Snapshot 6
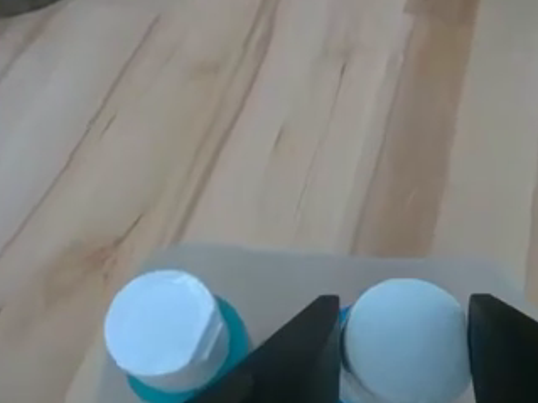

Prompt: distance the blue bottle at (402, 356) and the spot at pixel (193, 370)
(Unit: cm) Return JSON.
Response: {"result_cm": 5.5}

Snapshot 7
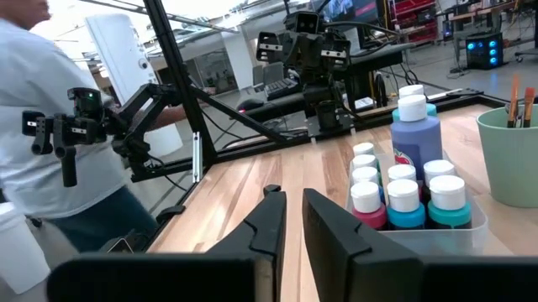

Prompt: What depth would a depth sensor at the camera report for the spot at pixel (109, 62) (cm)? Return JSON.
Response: {"result_cm": 343.7}

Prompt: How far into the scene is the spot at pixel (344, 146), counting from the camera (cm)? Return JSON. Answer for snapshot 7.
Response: {"result_cm": 66.1}

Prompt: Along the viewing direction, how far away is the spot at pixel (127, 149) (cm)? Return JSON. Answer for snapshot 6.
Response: {"result_cm": 29.3}

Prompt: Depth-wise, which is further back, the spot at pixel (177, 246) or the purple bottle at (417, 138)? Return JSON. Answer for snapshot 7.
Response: {"result": "spot at pixel (177, 246)"}

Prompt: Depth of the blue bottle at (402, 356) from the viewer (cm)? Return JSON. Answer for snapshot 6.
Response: {"result_cm": 9.7}

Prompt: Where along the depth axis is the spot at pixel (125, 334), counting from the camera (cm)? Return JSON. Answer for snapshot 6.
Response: {"result_cm": 13.3}

